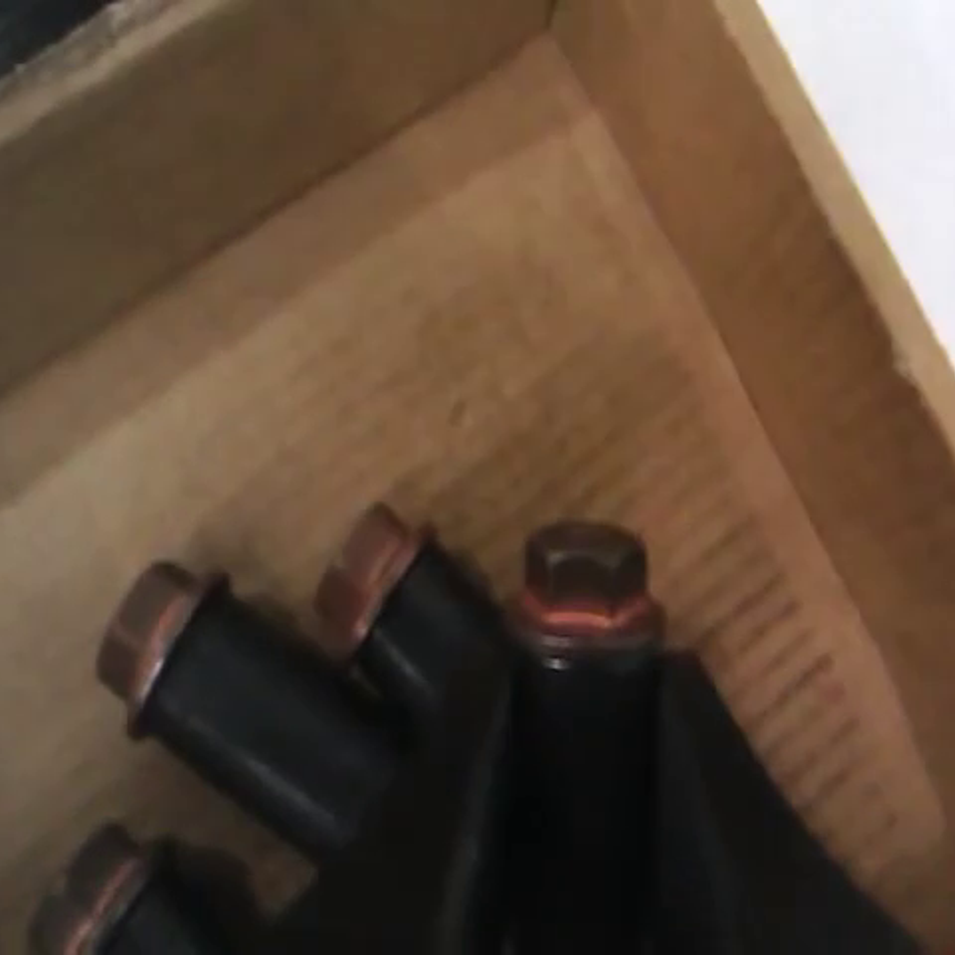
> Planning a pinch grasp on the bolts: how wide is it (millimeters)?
approx. 14 mm
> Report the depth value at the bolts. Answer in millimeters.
approx. 103 mm
